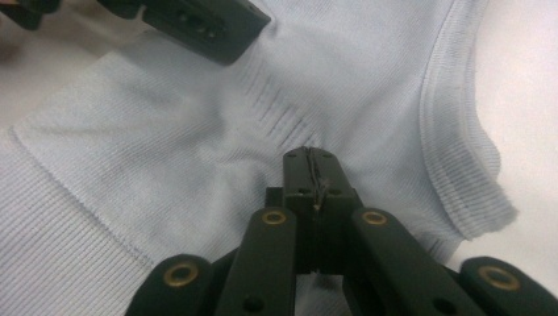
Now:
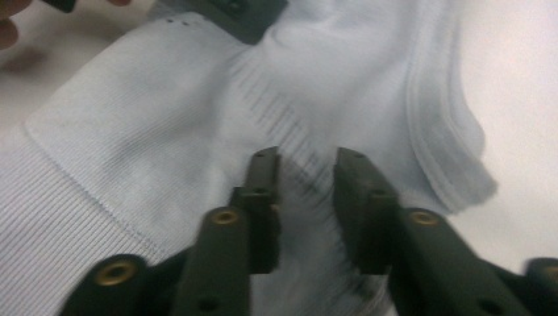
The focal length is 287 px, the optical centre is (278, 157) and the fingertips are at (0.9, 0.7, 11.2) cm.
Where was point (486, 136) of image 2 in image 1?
[500, 156]
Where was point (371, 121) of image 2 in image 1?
[383, 137]
